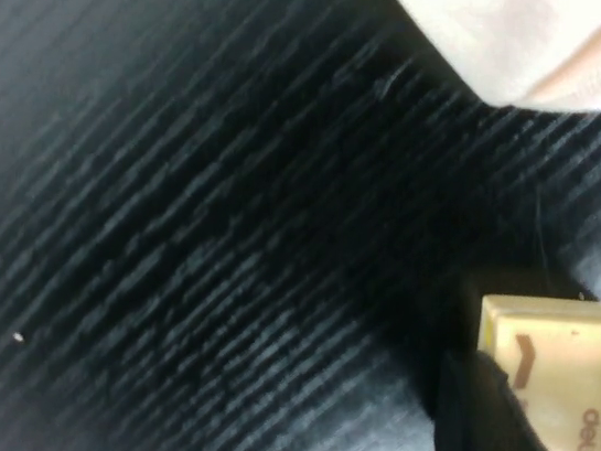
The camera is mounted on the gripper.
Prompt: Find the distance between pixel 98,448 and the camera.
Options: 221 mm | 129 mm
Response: 129 mm

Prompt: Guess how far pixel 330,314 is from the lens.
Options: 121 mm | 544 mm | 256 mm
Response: 121 mm

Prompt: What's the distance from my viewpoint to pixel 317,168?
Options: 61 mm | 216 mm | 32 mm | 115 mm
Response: 115 mm

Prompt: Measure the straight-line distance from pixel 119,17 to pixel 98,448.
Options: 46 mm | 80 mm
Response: 80 mm

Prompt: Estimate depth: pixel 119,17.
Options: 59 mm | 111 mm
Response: 111 mm

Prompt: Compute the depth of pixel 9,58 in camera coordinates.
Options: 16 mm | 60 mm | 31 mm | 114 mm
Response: 114 mm

